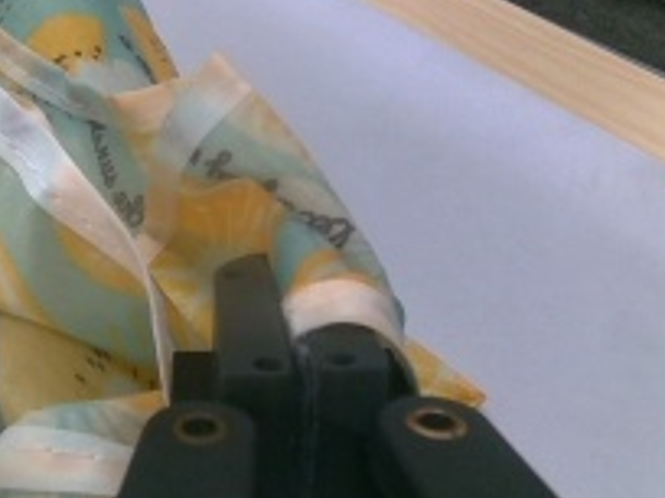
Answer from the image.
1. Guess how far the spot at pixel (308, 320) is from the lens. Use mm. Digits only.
97
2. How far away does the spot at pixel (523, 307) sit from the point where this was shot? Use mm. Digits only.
365
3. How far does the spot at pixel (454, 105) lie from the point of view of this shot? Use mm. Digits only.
420
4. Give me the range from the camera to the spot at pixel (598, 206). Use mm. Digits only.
393
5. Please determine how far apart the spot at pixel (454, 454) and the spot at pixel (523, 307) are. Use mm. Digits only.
305
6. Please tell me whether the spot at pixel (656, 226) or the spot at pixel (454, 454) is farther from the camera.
spot at pixel (656, 226)
